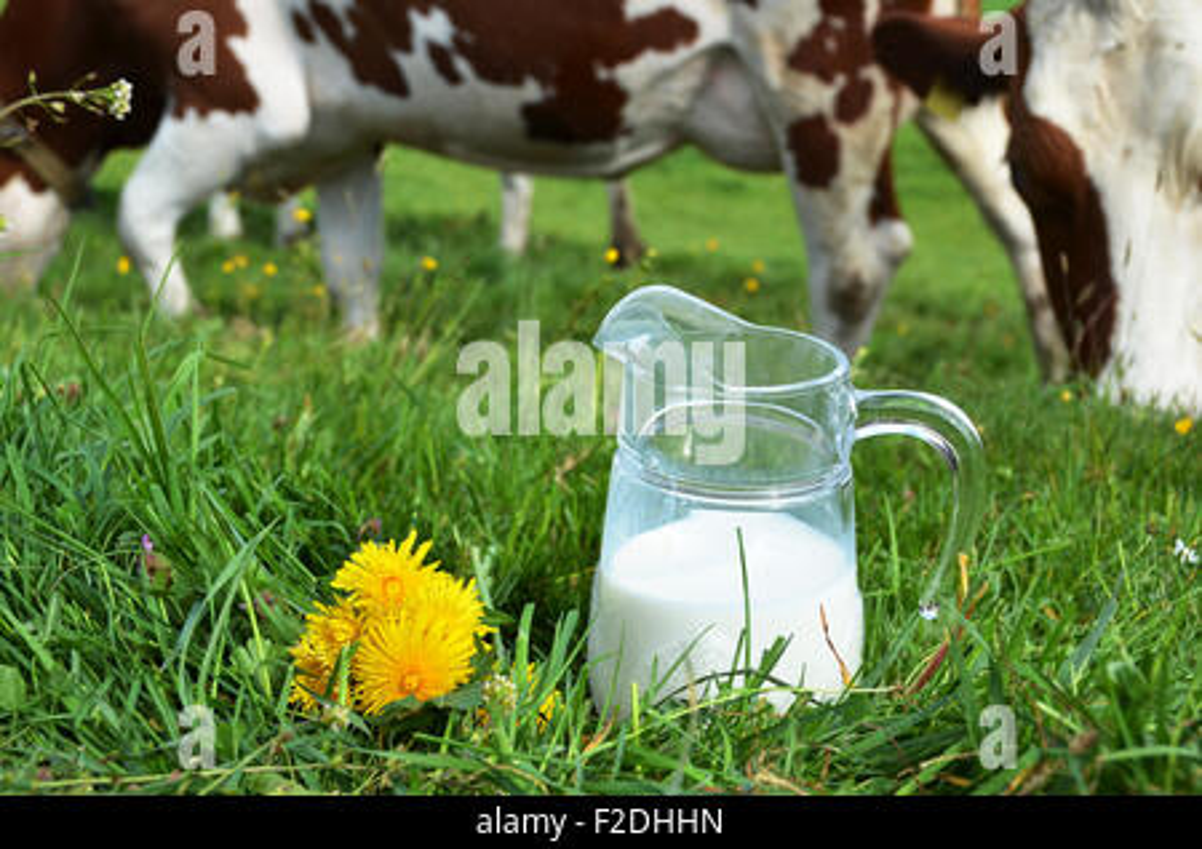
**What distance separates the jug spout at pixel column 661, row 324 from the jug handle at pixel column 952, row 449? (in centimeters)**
That's roughly 12.9 cm.

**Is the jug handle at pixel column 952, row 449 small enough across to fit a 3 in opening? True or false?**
true

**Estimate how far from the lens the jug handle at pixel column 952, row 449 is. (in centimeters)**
81.0 cm or so.

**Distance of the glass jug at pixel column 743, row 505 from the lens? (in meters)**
Its depth is about 0.798 m.

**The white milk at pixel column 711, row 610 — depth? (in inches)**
Maybe 30.9 in.

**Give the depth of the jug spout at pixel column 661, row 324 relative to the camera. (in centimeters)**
Close to 83.9 cm.

